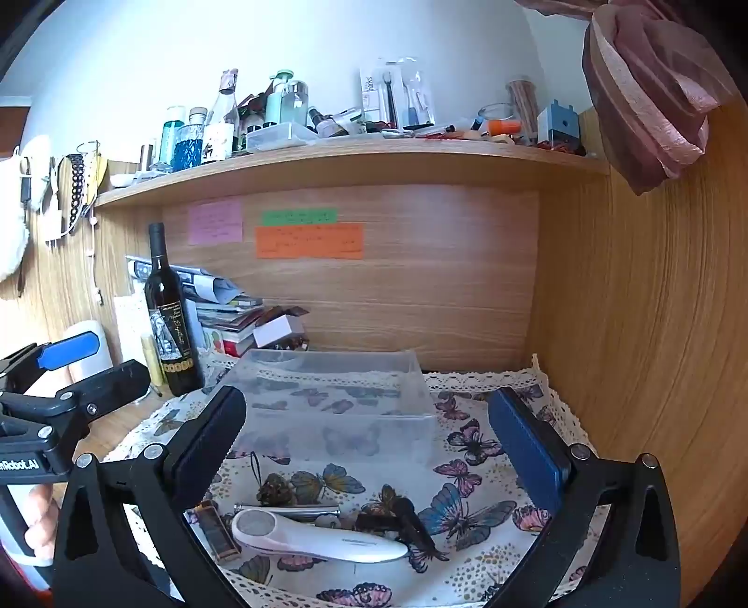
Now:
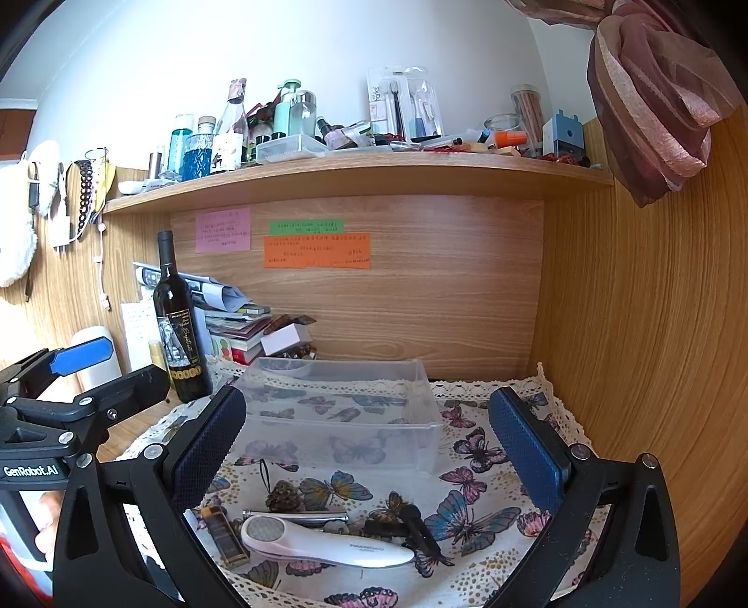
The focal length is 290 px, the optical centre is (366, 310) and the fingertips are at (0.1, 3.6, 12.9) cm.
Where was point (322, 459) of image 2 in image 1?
[315, 451]
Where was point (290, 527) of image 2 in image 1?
[281, 522]
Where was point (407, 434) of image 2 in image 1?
[401, 426]
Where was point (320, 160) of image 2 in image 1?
[311, 148]
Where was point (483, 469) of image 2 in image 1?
[477, 461]
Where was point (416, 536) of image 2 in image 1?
[410, 530]
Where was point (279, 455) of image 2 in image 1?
[271, 447]
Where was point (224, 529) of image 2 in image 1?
[215, 523]
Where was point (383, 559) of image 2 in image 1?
[376, 553]
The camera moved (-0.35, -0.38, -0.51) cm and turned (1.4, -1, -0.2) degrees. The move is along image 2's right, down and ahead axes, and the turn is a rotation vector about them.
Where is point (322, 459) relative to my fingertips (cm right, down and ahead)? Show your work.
In image 1: (315, 451)
Lens distortion: too large to triangulate
Depth by eye ≈ 29.7 cm
Right of the camera ≈ -5.0 cm
Down from the camera ≈ 17.0 cm
From the fingertips = (right, down, depth) − fingertips = (-5.0, 17.0, 29.7) − (0.1, 3.6, 12.9) = (-5.1, 13.4, 16.8) cm
Between the fingers? no
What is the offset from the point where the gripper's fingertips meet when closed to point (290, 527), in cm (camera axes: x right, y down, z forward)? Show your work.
In image 1: (281, 522)
Lens distortion: too large to triangulate
Depth by eye ≈ 18.8 cm
Right of the camera ≈ -6.5 cm
Down from the camera ≈ 18.4 cm
From the fingertips = (right, down, depth) − fingertips = (-6.5, 18.4, 18.8) − (0.1, 3.6, 12.9) = (-6.6, 14.8, 5.9) cm
Between the fingers? no
